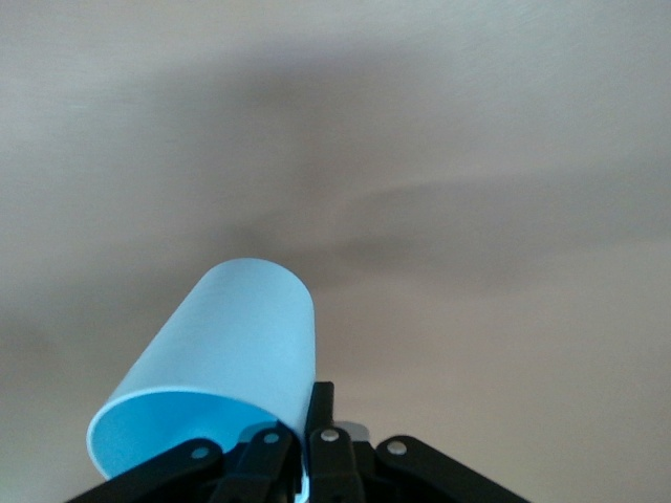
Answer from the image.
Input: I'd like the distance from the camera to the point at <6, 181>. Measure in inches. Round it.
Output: approximately 11 inches
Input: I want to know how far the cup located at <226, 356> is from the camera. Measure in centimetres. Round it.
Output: approximately 13 centimetres
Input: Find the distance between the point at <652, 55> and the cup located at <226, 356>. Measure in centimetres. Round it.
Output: approximately 24 centimetres
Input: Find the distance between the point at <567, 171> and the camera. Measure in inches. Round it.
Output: approximately 9 inches
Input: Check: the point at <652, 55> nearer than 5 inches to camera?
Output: no
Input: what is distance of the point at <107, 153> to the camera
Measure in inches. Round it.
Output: approximately 10 inches
